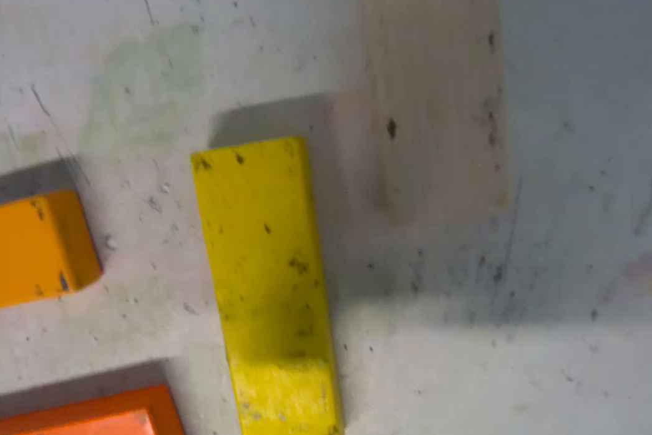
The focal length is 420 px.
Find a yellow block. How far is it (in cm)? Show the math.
Pixel: (253, 181)
Edge pixels: (220, 315), (325, 299)
Span in pixels = √((325 - 220)² + (315 - 299)²) = 106 px
True span ≈ 3.0 cm
Depth = focal length · true span / span in pixels = 420 · 3.0 / 106 = 11.9 cm
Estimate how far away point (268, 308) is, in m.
0.12
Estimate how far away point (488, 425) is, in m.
0.13
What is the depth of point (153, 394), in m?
0.14
